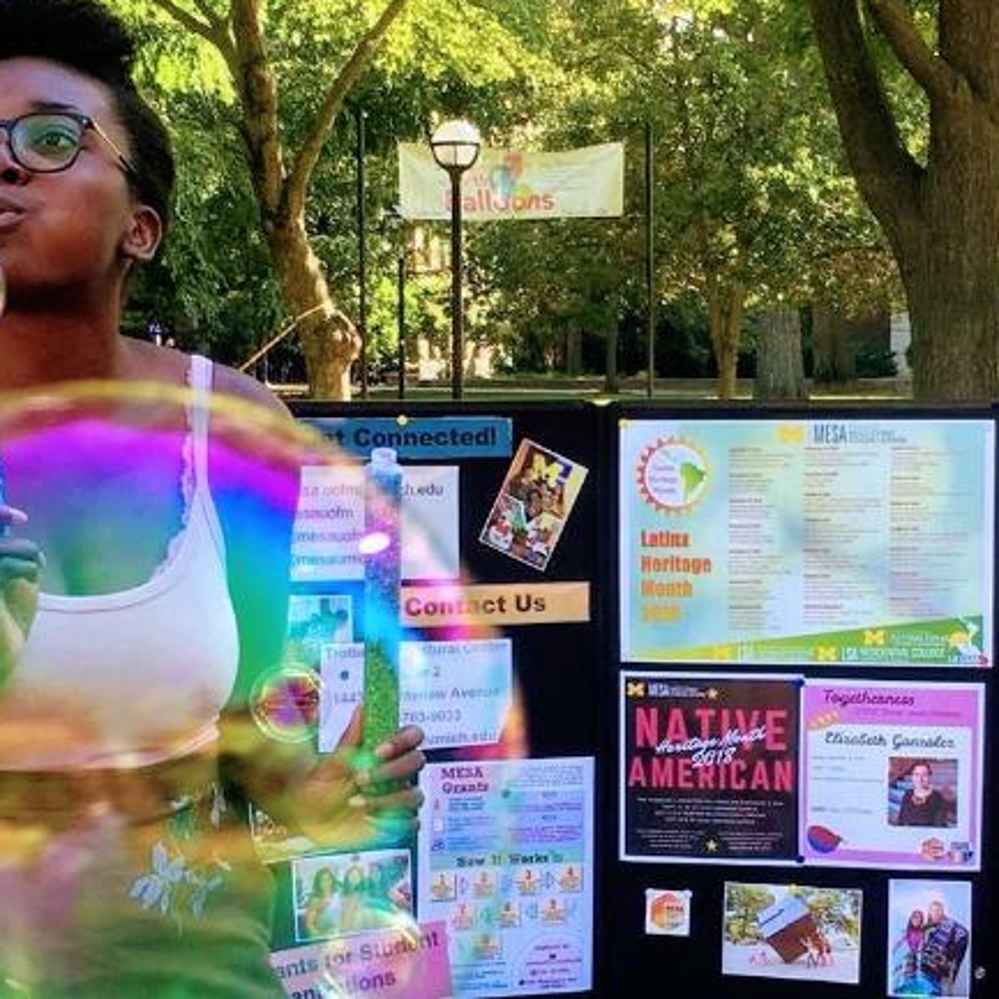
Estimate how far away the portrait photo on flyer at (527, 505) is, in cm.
374.0
